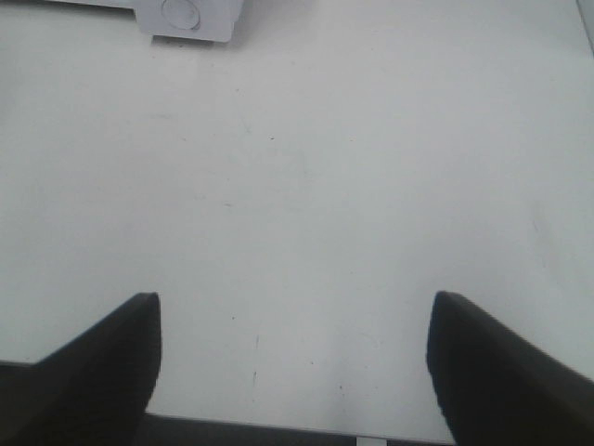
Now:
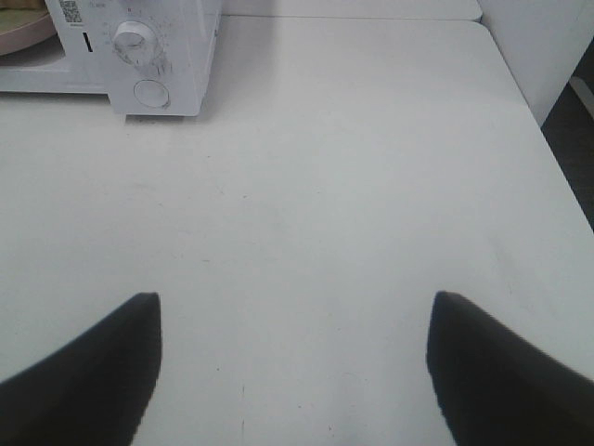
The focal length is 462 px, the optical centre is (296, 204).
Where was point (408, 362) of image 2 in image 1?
[427, 331]
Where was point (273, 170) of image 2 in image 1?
[305, 111]
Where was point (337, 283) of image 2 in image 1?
[361, 242]
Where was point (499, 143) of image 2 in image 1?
[557, 101]
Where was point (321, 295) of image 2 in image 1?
[344, 253]
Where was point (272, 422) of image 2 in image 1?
[283, 376]
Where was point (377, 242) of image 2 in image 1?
[408, 201]
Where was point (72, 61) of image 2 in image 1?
out of view
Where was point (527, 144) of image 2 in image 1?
[588, 105]
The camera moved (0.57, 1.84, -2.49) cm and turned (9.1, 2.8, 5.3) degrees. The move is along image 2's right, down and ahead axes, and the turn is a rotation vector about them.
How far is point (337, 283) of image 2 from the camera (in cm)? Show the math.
Same point in image 1: (361, 242)
Lens distortion: small
Without the rotation = (361, 242) rotated by (-9.1, -2.8, -5.3) degrees = (346, 312)
Disparity in y = 312 − 283 = 29 px
Pixels from centre = 312 − 204 = 108 px
Depth = (focal length × move down − pixels from centre × move ahead) / disparity = (462 × 1.84 − 108 × (-2.49)) / 29 = (850.08 − (-268.92)) / 29 = 1119 / 29 = 38.6 cm
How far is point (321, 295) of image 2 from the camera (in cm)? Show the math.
Same point in image 1: (344, 253)
Lens distortion: small
Without the rotation = (344, 253) rotated by (-9.1, -2.8, -5.3) degrees = (330, 325)
Disparity in y = 325 − 295 = 30 px
Pixels from centre = 325 − 204 = 121 px
Depth = (focal length × move down − pixels from centre × move ahead) / disparity = (462 × 1.84 − 121 × (-2.49)) / 30 = (850.08 − (-301.29)) / 30 = 1151.37 / 30 = 38.4 cm
